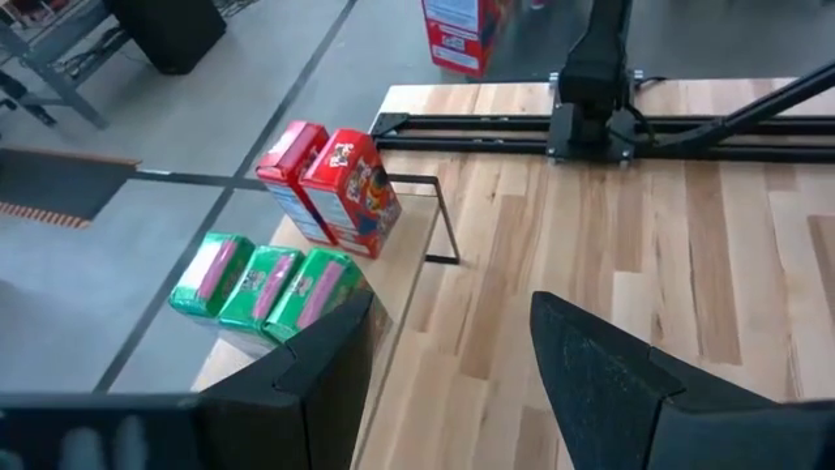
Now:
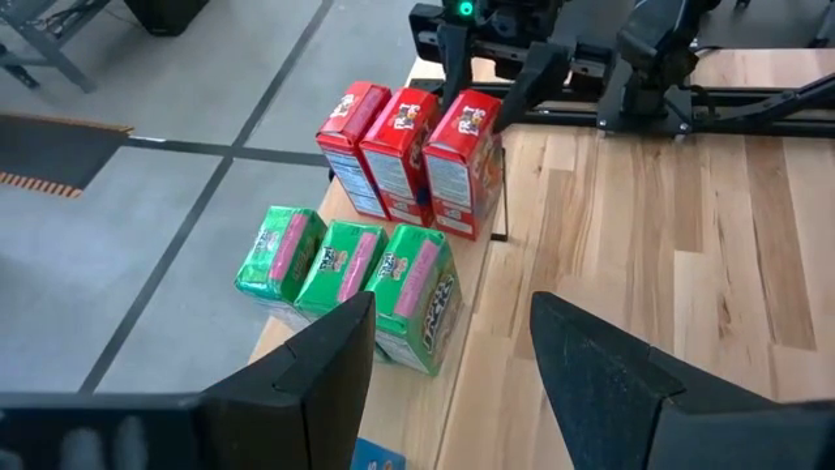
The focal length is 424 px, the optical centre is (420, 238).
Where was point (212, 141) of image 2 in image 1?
[214, 173]
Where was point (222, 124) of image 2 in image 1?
[224, 157]
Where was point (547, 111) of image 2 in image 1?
[501, 141]
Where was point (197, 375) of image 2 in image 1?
hidden
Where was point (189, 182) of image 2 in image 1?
[191, 212]
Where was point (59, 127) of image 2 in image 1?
[72, 161]
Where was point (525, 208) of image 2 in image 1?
[477, 232]
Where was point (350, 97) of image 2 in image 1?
[288, 134]
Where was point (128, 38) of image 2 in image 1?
[140, 77]
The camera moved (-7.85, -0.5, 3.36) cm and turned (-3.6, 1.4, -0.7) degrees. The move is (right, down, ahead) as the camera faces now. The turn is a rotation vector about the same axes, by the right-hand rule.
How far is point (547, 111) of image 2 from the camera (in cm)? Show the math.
Same point in image 1: (501, 141)
Lens distortion: small
With the camera's turn undone = (501, 141) rotated by (3.6, -1.4, 0.7) degrees = (493, 114)
Disparity in x = 493 - 547 = -54 px
Pixels from centre = 493 - 420 = 73 px
Depth = (focal length * move right - pixels from centre * move ahead) / disparity = (424 * (-7.85) - 73 * 3.36) / (-54) = (-3328.4 - 245.28) / (-54) = -3573.68 / (-54) = 66.2 cm
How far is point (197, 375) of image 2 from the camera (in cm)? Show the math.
Same point in image 1: hidden, so can't triangulate
Depth: about 151.6 cm
